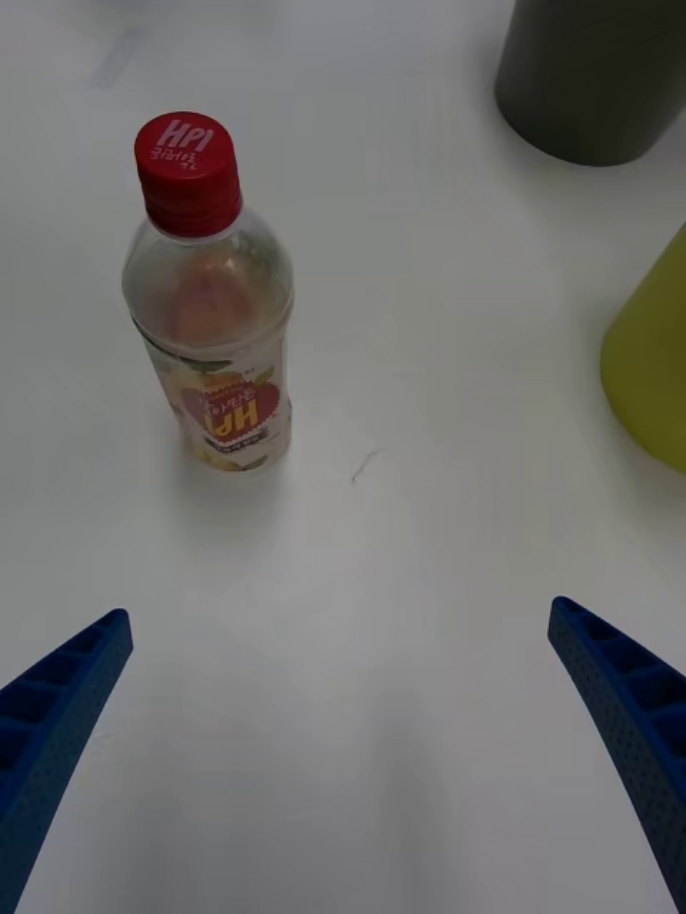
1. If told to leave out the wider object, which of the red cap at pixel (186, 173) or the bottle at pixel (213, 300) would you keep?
the red cap
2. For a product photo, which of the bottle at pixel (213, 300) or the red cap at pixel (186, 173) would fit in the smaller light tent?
the red cap
